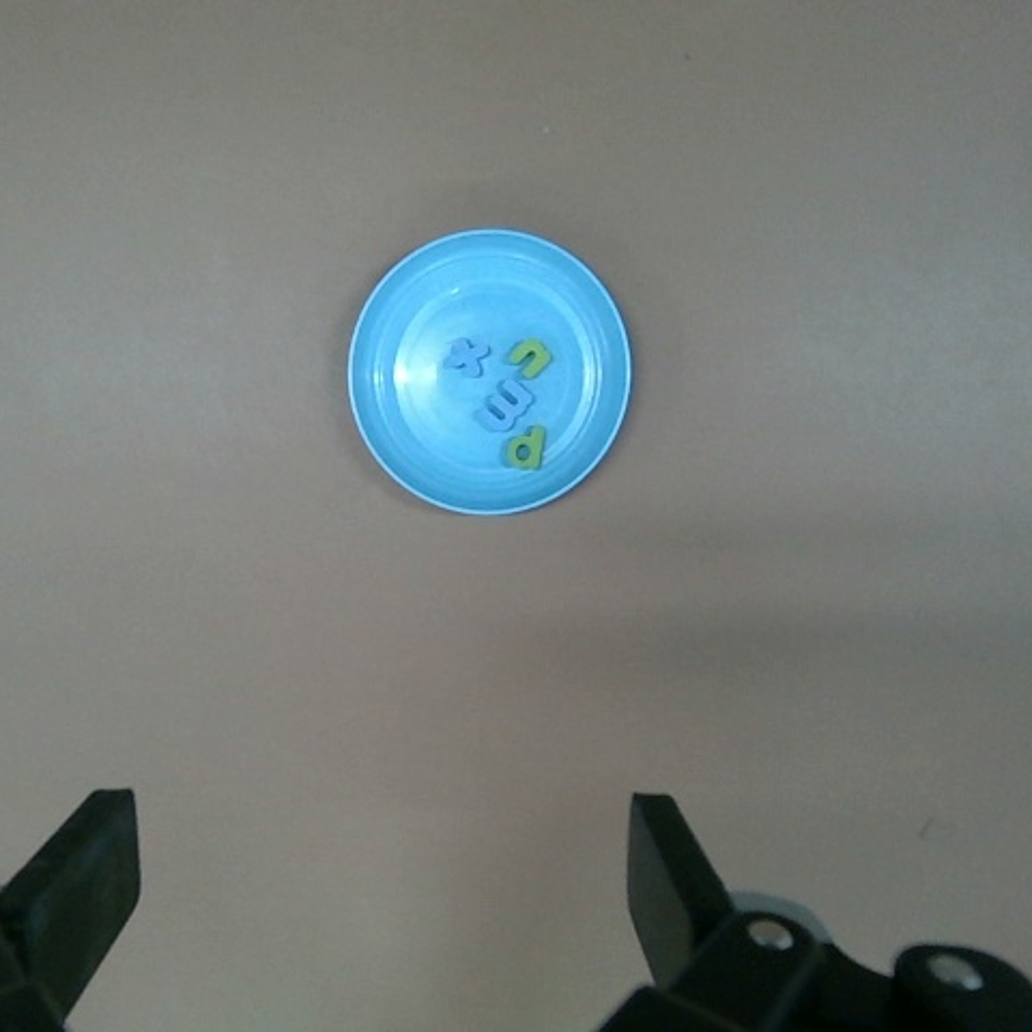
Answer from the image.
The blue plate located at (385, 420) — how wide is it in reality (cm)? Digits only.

20.0

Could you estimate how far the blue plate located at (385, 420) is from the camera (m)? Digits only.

0.606

